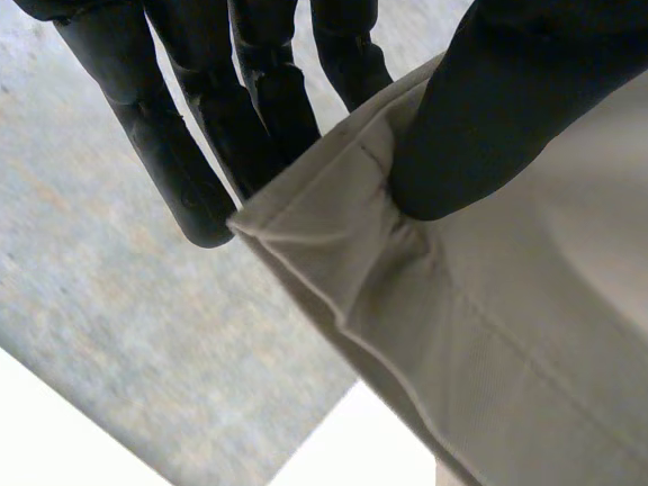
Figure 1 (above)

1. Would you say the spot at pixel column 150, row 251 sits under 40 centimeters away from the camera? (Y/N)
N.
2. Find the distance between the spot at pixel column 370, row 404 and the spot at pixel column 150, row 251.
42.9 centimeters.
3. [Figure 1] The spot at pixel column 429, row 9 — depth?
79.1 centimeters.
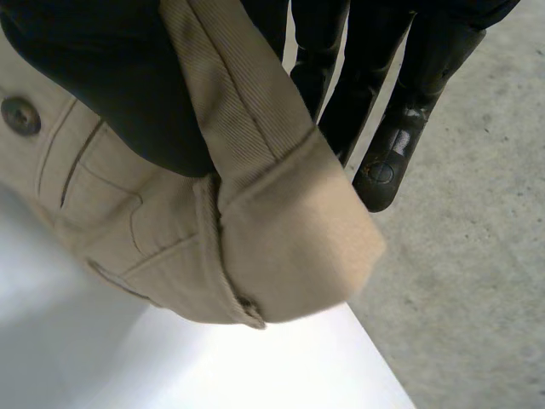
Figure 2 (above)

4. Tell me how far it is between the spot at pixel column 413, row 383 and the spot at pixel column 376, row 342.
10.1 centimeters.
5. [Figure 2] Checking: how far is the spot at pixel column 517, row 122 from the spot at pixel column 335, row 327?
46.5 centimeters.
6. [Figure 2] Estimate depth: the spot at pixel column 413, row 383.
65.3 centimeters.
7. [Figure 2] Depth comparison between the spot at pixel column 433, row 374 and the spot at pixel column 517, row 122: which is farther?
The spot at pixel column 433, row 374.
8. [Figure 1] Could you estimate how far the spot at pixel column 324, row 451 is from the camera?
69.2 centimeters.
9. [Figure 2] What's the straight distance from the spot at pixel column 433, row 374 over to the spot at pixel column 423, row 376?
1.9 centimeters.
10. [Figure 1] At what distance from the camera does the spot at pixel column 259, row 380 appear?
75.3 centimeters.
